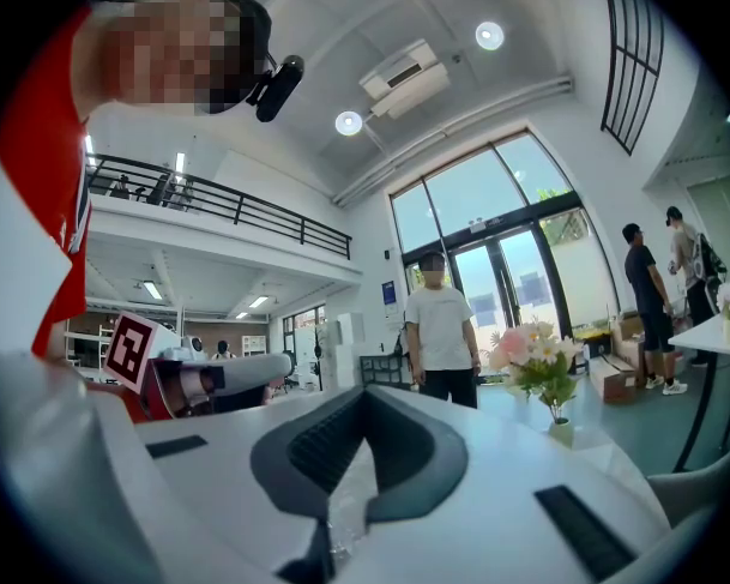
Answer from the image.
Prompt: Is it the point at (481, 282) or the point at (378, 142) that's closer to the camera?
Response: point at (481, 282)

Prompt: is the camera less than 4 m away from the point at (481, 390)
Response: Yep.

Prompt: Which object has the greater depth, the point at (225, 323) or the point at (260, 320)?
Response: point at (260, 320)

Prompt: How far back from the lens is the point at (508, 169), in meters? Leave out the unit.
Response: 2.50

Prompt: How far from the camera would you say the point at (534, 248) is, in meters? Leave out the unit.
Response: 2.24

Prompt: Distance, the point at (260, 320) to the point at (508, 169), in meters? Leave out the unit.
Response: 8.76

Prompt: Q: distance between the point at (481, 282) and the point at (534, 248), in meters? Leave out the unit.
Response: 1.06

